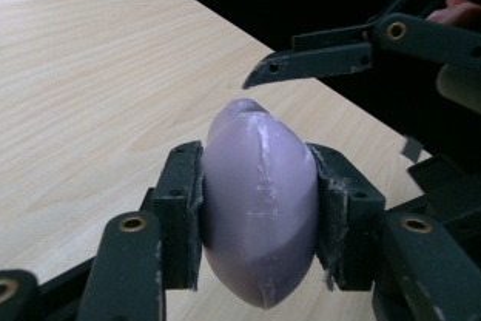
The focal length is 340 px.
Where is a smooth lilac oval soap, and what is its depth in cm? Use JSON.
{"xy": [259, 212], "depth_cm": 7.6}
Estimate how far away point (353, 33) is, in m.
0.112
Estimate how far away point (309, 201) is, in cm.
8.3
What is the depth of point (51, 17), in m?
0.366
